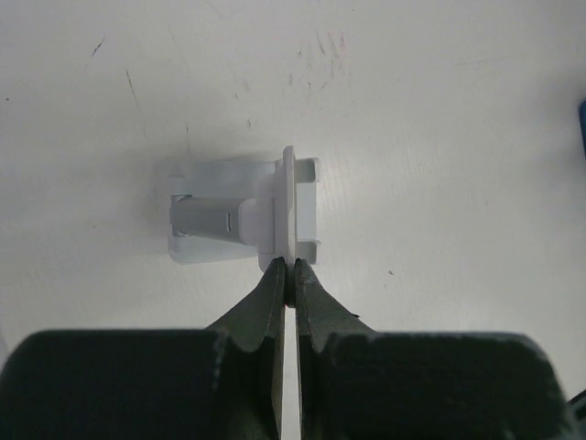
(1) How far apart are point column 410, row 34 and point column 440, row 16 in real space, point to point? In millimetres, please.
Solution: approx 39 millimetres
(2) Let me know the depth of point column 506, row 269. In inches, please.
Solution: Its depth is about 15.6 inches.
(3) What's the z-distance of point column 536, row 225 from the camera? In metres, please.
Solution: About 0.406 metres from the camera.
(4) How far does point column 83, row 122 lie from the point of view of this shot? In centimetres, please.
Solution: 23.0 centimetres from the camera.
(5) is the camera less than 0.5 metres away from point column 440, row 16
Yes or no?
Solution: Yes
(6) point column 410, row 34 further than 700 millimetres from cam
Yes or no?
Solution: No
